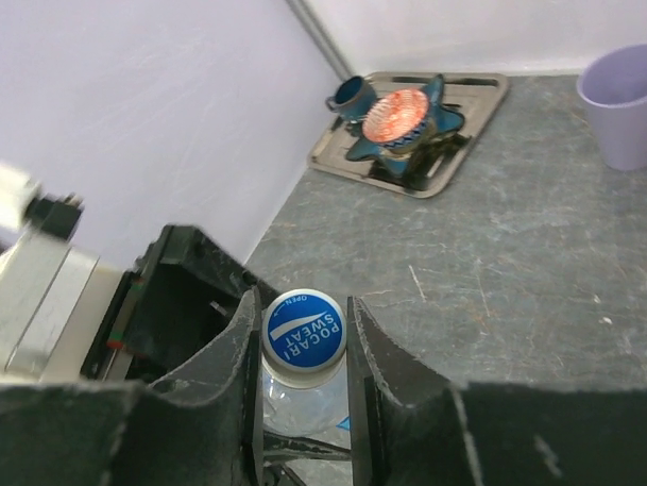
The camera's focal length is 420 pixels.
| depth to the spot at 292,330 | 13.5 centimeters. |
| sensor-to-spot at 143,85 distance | 70.6 centimeters. |
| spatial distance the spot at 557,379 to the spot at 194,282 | 41.6 centimeters. |
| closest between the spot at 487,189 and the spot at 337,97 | The spot at 487,189. |
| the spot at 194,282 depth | 20.1 centimeters. |
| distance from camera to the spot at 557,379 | 44.4 centimeters. |
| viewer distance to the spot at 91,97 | 65.9 centimeters. |
